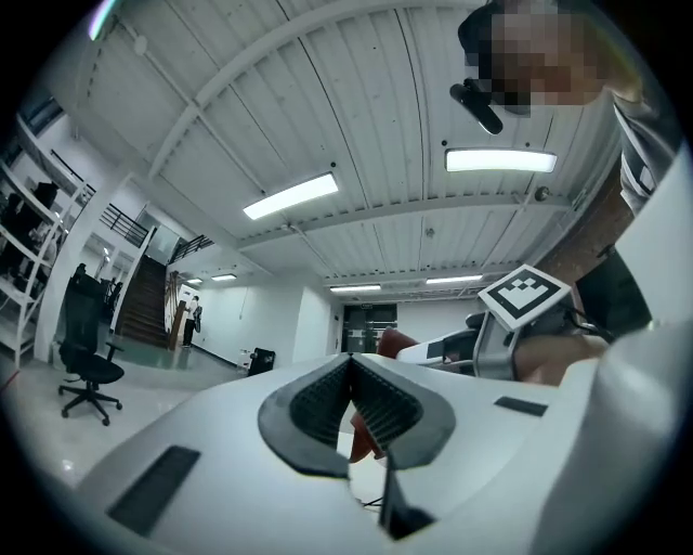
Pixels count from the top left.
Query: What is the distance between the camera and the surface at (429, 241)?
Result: Around 2.62 metres.
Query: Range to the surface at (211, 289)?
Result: Somewhere near 4.41 metres.
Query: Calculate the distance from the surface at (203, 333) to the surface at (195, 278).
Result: Roughly 1.92 metres.
